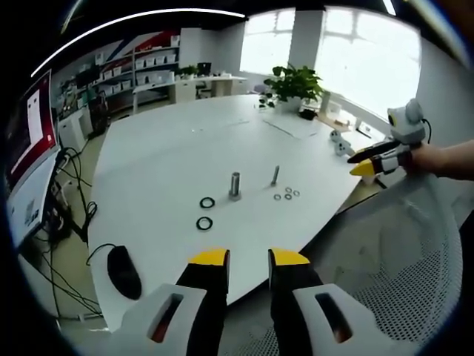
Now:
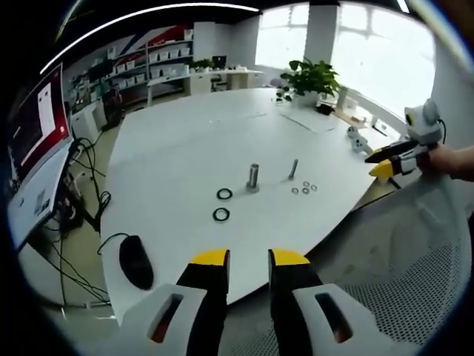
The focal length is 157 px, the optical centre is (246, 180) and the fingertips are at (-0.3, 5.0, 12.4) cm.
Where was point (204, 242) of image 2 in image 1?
[189, 251]
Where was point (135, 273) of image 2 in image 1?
[123, 283]
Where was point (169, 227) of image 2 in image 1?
[155, 236]
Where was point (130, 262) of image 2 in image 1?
[118, 273]
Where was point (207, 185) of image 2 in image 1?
[191, 193]
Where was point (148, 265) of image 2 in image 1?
[135, 275]
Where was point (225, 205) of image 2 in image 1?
[208, 213]
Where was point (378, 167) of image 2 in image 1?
[358, 166]
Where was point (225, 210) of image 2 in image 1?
[208, 219]
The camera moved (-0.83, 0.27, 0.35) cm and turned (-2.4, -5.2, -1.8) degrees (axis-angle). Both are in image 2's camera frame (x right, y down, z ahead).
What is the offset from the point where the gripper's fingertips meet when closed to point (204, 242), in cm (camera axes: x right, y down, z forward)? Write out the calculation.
In image 1: (189, 251)
Lens distortion: too large to triangulate
Estimated depth ~ 27.1 cm
Right of the camera ~ -7.8 cm
Down from the camera ~ 11.7 cm
Offset = (right, down, depth) - fingertips = (-7.8, 11.7, 27.1) - (-0.3, 5.0, 12.4) = (-7.5, 6.7, 14.7) cm
Would closing now pinch that exact spot? no
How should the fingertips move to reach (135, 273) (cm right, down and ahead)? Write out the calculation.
In image 1: (123, 283)
Lens distortion: too large to triangulate
Estimated depth ~ 18.6 cm
Right of the camera ~ -19.5 cm
Down from the camera ~ 16.3 cm
Offset = (right, down, depth) - fingertips = (-19.5, 16.3, 18.6) - (-0.3, 5.0, 12.4) = (-19.2, 11.3, 6.2) cm
Would closing now pinch that exact spot? no
